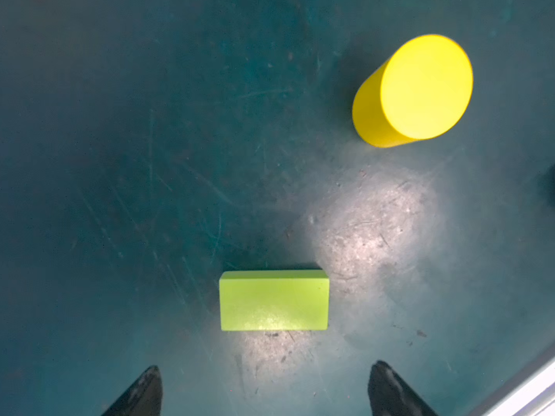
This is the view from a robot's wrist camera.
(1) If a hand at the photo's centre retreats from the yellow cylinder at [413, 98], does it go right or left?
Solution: left
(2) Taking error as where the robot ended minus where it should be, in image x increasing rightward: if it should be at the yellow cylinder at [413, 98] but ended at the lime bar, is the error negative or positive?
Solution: negative
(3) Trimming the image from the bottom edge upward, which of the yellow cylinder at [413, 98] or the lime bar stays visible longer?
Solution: the yellow cylinder
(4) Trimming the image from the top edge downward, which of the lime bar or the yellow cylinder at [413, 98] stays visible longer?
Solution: the lime bar
